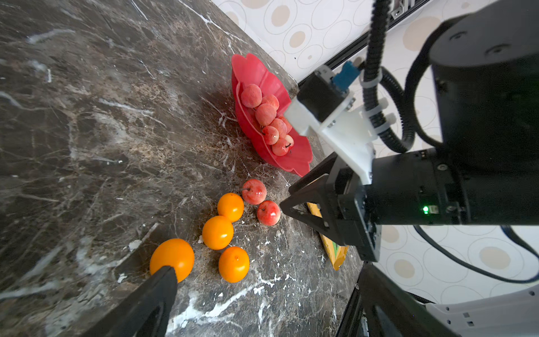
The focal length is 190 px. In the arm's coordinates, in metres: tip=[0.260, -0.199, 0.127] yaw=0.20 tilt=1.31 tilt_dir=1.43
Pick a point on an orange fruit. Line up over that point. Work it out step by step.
Orange fruit: at (173, 254)
Where the gripper would land: (154, 296)
Gap right in the image ≈ -0.007 m (measured in the arm's xy plane; from this camera angle, the point appears right of the landing spot)
Gap up in the image ≈ 0.024 m
Image right, in the arm's axes = (cos(yaw), sin(yaw)) = (cos(0.20), sin(0.20)) = (0.980, 0.199)
Image up, in the arm's axes = (-sin(yaw), cos(yaw)) = (-0.199, 0.980)
Move = gap right × image right + gap up × image up = -0.007 × (0.980, 0.199) + 0.024 × (-0.199, 0.980) = (-0.012, 0.022) m
Goal = tip + move = (0.260, -0.199) + (-0.012, 0.022) = (0.248, -0.177) m
Distance to move = √((-0.012)² + 0.022²) = 0.025 m
Lined up before moving (within 0.02 m)? 0.025 ≥ 0.02, so no
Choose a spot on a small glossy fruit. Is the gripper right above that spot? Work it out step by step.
Small glossy fruit: at (217, 229)
Where the gripper would land: (154, 296)
Gap right in the image ≈ 0.033 m
Gap up in the image ≈ 0.055 m
Image right, in the arm's axes = (cos(yaw), sin(yaw)) = (cos(0.20), sin(0.20)) = (0.980, 0.199)
Image up, in the arm's axes = (-sin(yaw), cos(yaw)) = (-0.199, 0.980)
Move = gap right × image right + gap up × image up = 0.033 × (0.980, 0.199) + 0.055 × (-0.199, 0.980) = (0.021, 0.060) m
Goal = tip + move = (0.260, -0.199) + (0.021, 0.060) = (0.281, -0.139) m
Distance to move = √(0.021² + 0.060²) = 0.064 m
Lined up (within 0.02 m)? 0.064 ≥ 0.02, so no
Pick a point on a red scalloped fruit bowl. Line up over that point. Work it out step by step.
Red scalloped fruit bowl: at (249, 72)
Where the gripper would land: (154, 296)
Gap right in the image ≈ 0.040 m
Gap up in the image ≈ 0.359 m
Image right, in the arm's axes = (cos(yaw), sin(yaw)) = (cos(0.20), sin(0.20)) = (0.980, 0.199)
Image up, in the arm's axes = (-sin(yaw), cos(yaw)) = (-0.199, 0.980)
Move = gap right × image right + gap up × image up = 0.040 × (0.980, 0.199) + 0.359 × (-0.199, 0.980) = (-0.032, 0.360) m
Goal = tip + move = (0.260, -0.199) + (-0.032, 0.360) = (0.228, 0.161) m
Distance to move = √((-0.032)² + 0.360²) = 0.361 m
Lined up before moving (within 0.02 m)? 0.361 ≥ 0.02, so no
